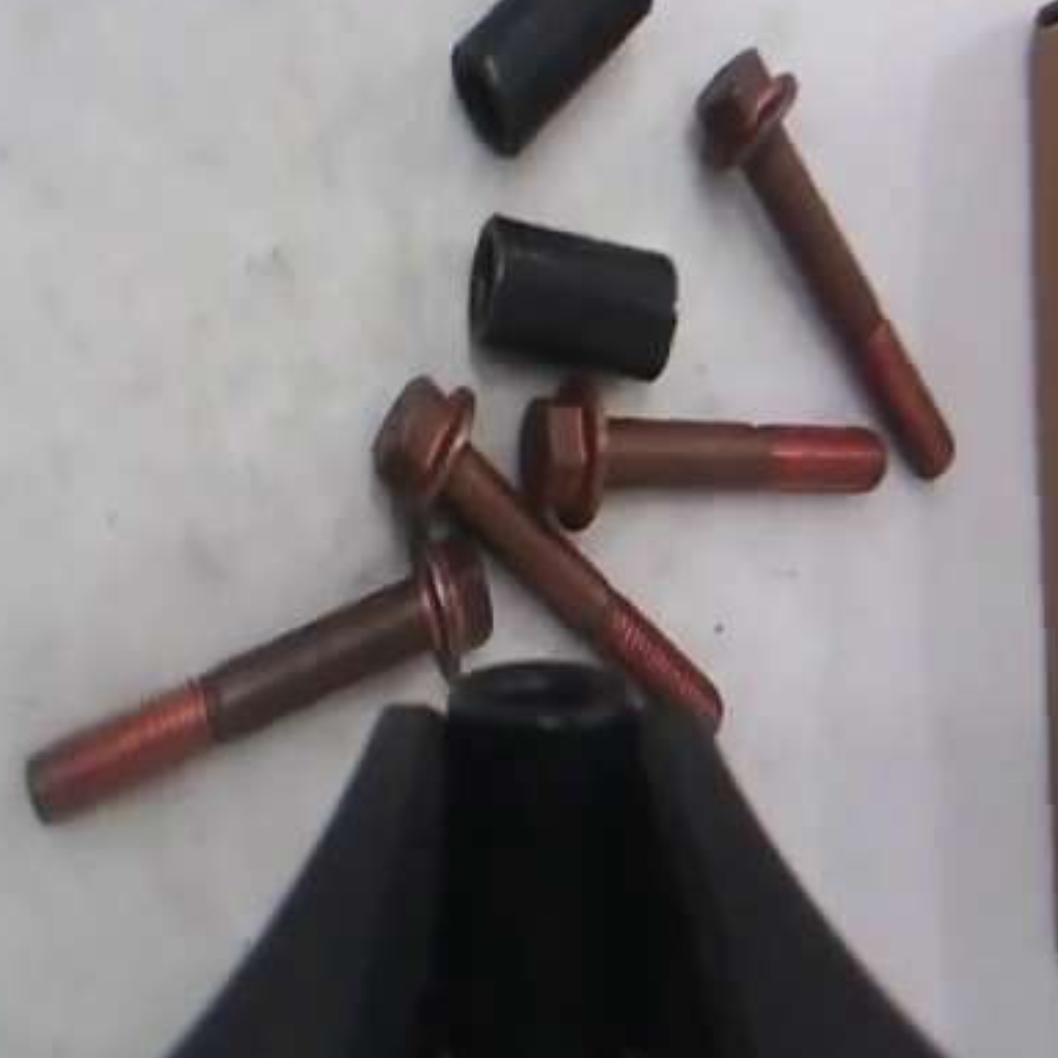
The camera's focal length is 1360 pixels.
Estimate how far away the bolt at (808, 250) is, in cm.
23.1
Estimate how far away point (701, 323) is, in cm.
22.1
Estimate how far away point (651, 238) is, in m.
0.218
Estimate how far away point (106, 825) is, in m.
0.189
